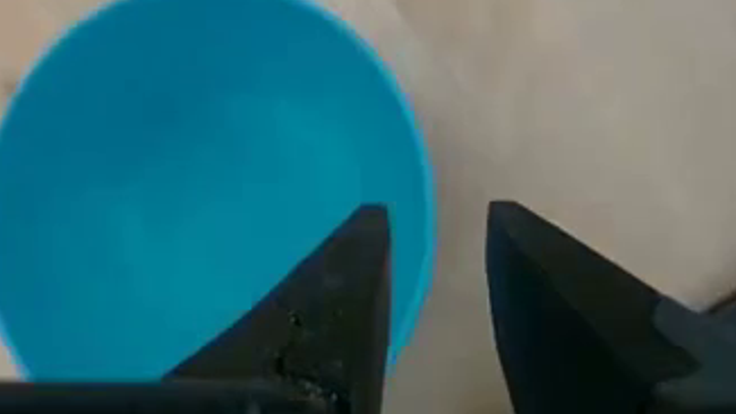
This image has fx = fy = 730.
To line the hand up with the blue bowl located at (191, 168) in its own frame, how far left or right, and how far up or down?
7.9 centimetres to the left and 6.9 centimetres down
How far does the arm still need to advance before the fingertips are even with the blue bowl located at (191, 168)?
approx. 17.0 centimetres
